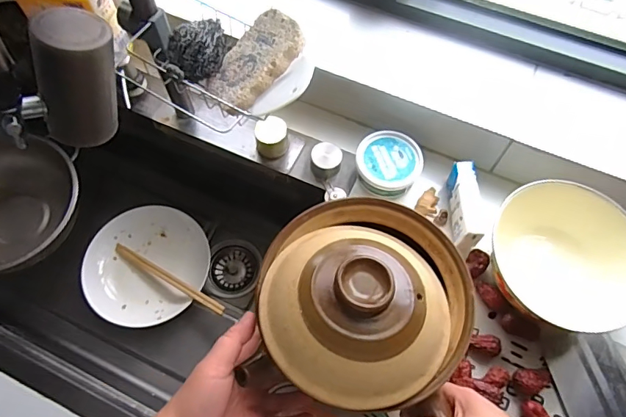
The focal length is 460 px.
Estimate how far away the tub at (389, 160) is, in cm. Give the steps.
Opposite edges: (355, 164), (423, 164)
True size ≈ 9.5 cm
Size in the image = 423 − 355 = 68 px
Distance from the camera = focal length × true size / size in the image = 460 × 9.5 / 68 = 64.3 cm
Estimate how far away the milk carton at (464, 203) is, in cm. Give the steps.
Opposite edges: (462, 161), (465, 258)
True size ≈ 12.7 cm
Size in the image = √((465 − 462)² + (258 − 161)²) = 97 px
Distance from the camera = focal length × true size / size in the image = 460 × 12.7 / 97 = 60.2 cm
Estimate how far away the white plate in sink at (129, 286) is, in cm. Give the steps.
Opposite edges: (80, 266), (209, 266)
True size ≈ 21.8 cm
Size in the image = 209 − 80 = 129 px
Distance from the camera = focal length × true size / size in the image = 460 × 21.8 / 129 = 77.7 cm
